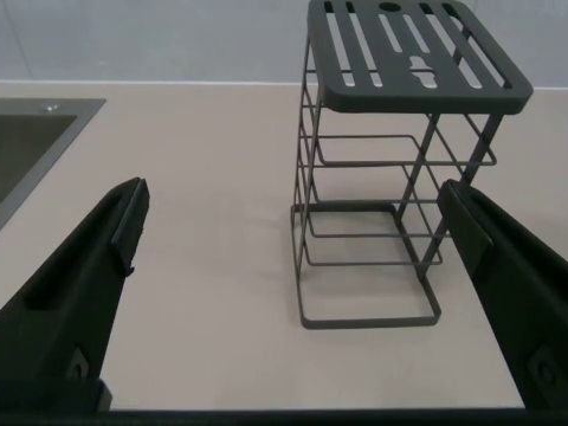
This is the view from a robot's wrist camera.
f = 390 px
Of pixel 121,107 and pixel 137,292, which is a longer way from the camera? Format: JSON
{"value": "pixel 121,107"}
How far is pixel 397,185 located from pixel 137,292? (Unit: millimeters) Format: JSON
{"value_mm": 316}
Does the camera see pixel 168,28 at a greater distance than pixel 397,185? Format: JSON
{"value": true}
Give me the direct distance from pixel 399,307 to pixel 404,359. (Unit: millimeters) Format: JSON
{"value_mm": 47}
